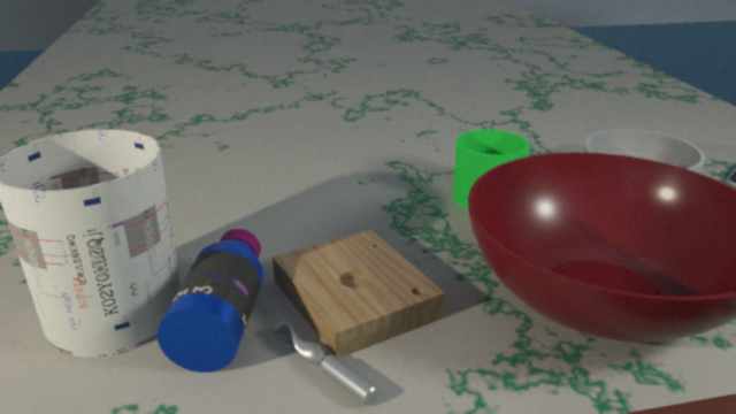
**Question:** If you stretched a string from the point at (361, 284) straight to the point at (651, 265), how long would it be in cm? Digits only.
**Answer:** 21

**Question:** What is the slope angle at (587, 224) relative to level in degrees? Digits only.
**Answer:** 45

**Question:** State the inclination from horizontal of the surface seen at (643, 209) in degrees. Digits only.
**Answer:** 56

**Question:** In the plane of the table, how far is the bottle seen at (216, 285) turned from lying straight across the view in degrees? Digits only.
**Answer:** 87

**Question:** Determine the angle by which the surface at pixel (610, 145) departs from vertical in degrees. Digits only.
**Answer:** 15

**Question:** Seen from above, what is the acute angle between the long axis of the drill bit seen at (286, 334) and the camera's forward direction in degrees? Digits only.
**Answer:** 44

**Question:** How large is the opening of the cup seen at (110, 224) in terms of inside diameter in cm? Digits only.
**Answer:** 9

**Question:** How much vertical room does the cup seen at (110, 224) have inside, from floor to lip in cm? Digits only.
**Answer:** 11

